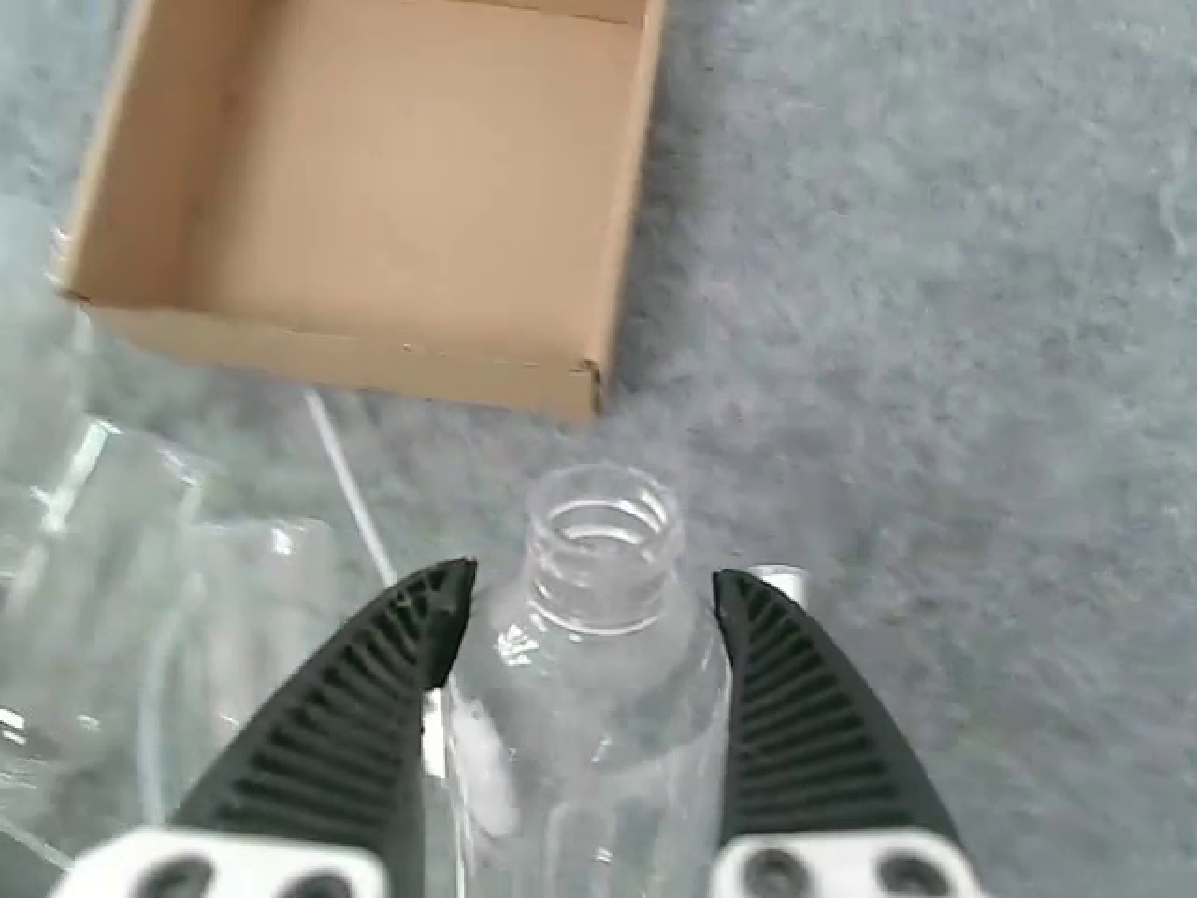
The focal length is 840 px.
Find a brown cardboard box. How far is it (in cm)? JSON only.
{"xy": [339, 191], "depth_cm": 31.4}
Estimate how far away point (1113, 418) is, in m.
0.304
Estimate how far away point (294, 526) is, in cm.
28.3
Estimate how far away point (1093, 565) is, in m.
0.287
